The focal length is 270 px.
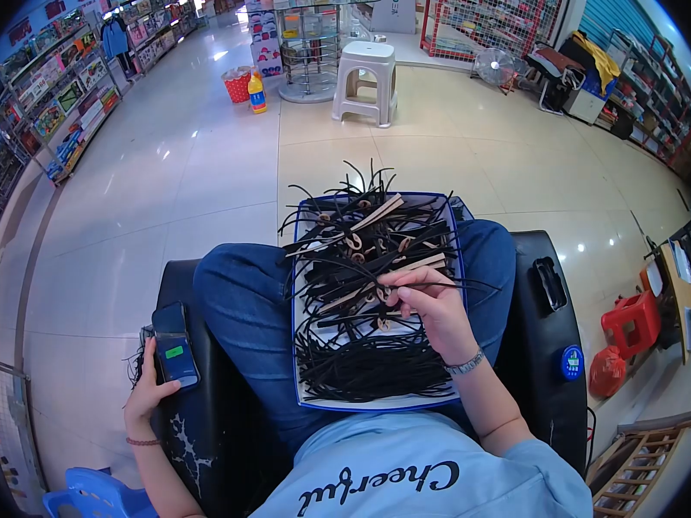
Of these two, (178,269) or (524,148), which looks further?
(524,148)

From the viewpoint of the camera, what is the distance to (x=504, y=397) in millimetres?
306

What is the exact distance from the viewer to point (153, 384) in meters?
0.31

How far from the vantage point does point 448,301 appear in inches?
11.38

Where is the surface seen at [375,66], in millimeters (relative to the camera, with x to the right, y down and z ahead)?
(161, -1023, 1128)

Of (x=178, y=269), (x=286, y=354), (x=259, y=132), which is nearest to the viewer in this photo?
(x=286, y=354)

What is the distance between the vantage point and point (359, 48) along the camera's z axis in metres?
1.15

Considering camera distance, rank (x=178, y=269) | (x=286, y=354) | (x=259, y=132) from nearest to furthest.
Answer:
1. (x=286, y=354)
2. (x=178, y=269)
3. (x=259, y=132)

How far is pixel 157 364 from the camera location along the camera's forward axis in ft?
1.16

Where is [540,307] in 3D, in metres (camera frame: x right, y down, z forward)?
(0.386, 0.094, 0.415)

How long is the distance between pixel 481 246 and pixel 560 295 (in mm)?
222

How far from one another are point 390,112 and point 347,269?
54.07 inches

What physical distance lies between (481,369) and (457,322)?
90 mm

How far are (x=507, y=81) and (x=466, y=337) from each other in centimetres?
276.4

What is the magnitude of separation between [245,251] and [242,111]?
6.097 feet

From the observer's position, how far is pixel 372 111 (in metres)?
1.37

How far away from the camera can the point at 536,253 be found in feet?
1.55

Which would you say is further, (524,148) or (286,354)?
(524,148)

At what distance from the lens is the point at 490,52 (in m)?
1.62

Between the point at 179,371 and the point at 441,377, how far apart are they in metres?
0.45

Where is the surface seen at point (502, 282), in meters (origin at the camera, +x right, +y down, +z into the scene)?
(0.278, 0.041, 0.409)

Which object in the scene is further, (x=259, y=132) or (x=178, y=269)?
(x=259, y=132)

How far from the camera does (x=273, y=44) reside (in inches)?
63.28
